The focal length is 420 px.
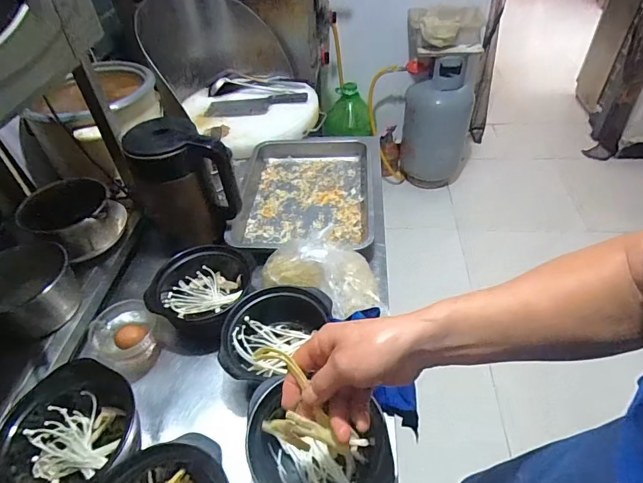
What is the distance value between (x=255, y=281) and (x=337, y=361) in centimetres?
41.7

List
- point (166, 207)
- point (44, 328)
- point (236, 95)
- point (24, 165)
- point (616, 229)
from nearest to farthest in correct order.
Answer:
point (44, 328) < point (166, 207) < point (24, 165) < point (236, 95) < point (616, 229)

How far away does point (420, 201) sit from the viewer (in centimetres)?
206.6

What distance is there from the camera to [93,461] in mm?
541

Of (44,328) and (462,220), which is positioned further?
(462,220)

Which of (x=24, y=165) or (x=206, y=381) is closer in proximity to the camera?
(x=206, y=381)

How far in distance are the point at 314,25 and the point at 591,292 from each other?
4.161 feet

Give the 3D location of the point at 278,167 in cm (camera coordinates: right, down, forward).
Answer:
(-10.6, -18.3, 104.1)

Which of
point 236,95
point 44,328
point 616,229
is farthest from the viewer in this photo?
point 616,229

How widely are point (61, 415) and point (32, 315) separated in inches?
6.47

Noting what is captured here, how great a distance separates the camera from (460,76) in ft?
5.776

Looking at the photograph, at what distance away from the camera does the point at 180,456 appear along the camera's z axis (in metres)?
0.506

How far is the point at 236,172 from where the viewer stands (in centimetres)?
107.5

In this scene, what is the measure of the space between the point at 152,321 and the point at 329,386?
1.379 feet

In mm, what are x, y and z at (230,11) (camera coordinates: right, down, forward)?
(-273, -689, 1254)

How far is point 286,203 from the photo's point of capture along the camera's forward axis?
950 millimetres

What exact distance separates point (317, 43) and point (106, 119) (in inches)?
35.10

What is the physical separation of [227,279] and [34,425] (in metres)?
0.351

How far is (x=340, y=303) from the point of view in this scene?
0.667 m

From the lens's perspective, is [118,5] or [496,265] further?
[496,265]

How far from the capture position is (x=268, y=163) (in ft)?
3.441

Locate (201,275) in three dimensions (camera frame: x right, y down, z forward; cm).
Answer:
(-22.1, 6.2, 77.1)

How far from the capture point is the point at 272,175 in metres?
1.019
